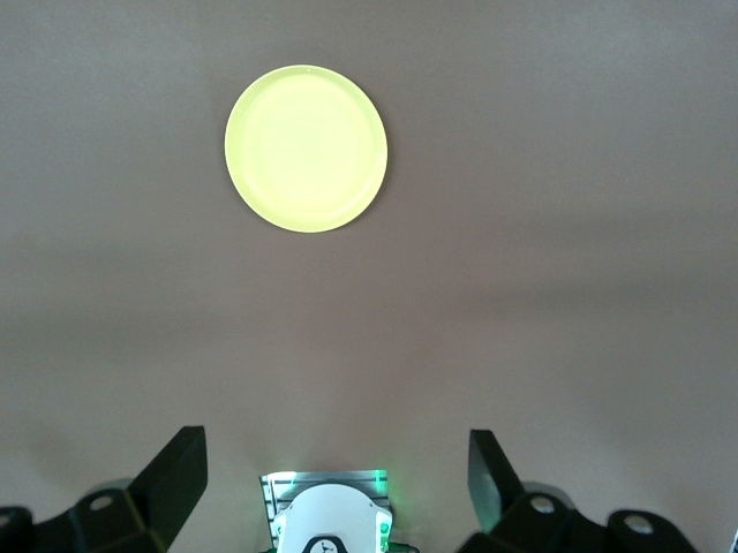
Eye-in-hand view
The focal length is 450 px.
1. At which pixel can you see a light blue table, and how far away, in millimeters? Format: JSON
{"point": null, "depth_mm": null}
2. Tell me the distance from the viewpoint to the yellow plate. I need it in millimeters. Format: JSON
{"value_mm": 520}
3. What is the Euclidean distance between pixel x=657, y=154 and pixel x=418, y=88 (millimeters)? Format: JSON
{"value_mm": 296}
